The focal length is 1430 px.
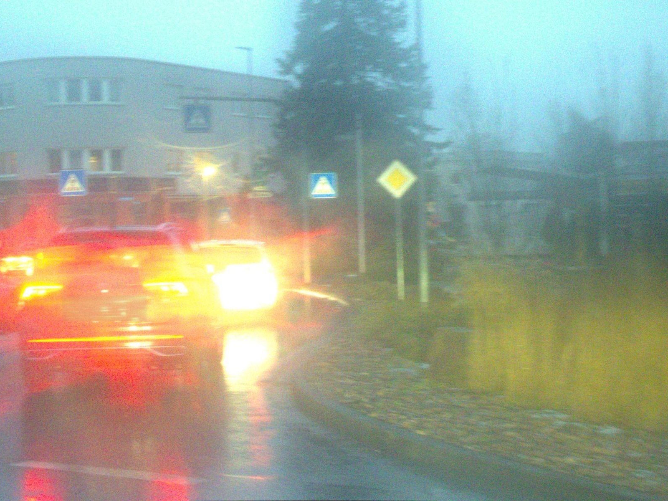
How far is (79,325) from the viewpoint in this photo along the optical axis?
13.2 meters

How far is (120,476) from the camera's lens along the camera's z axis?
1318 cm

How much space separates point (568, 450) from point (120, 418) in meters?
5.33

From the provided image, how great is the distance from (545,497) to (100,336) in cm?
610

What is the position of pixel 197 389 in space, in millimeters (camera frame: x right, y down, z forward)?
(-1268, 1280, 13262)

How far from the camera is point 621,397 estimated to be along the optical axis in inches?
407

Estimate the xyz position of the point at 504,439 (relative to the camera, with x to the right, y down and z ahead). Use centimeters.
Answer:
(115, 126, 963)

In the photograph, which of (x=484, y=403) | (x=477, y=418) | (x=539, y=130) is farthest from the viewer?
(x=539, y=130)

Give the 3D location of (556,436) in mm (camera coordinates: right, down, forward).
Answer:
(1512, 1253, 9761)

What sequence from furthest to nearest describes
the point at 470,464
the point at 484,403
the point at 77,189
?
the point at 77,189
the point at 484,403
the point at 470,464

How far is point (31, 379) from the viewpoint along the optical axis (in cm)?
1304

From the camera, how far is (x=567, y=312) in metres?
12.7

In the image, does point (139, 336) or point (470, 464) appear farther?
point (139, 336)

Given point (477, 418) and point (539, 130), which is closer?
point (477, 418)

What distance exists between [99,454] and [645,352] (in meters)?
5.17

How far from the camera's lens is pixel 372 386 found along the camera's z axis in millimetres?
13118

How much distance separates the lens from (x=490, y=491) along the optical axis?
8.53m

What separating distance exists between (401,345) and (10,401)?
5.75m

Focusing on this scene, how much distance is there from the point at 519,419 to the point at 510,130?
59.3 feet

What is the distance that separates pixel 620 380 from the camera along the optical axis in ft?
34.1

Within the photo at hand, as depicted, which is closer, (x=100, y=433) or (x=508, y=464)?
(x=508, y=464)

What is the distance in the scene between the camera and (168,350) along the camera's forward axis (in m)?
13.2

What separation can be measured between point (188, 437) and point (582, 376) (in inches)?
154
